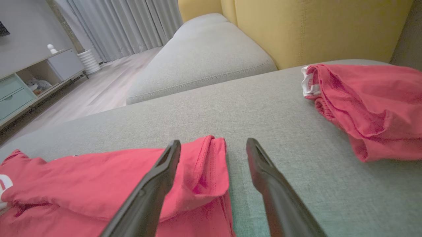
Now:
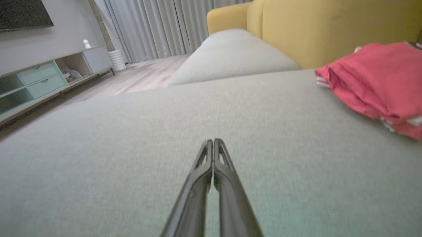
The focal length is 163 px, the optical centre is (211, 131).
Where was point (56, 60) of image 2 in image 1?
[18, 73]
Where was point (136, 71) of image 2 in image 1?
[111, 71]
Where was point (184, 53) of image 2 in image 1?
[161, 45]
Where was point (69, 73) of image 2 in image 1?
[37, 84]
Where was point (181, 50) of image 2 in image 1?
[157, 42]
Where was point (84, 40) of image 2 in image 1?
[48, 45]
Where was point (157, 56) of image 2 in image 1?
[133, 52]
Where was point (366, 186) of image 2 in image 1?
out of view
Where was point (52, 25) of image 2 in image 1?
[7, 33]
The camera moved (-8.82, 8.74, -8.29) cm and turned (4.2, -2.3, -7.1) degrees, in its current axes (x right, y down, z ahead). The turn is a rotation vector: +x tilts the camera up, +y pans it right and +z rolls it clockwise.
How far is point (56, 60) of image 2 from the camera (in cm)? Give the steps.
In image 1: (18, 73)
Lens distortion: too large to triangulate
Depth by eye ≈ 208.9 cm
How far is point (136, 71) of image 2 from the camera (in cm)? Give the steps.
In image 1: (111, 71)
Lens distortion: small
Corrected for the turn = (111, 71) rotated by (-4.2, 2.3, 7.1) degrees = (129, 75)
Shift in x = 129 − 136 = -7 px, too small to triangulate
Depth by eye ≈ 274.3 cm
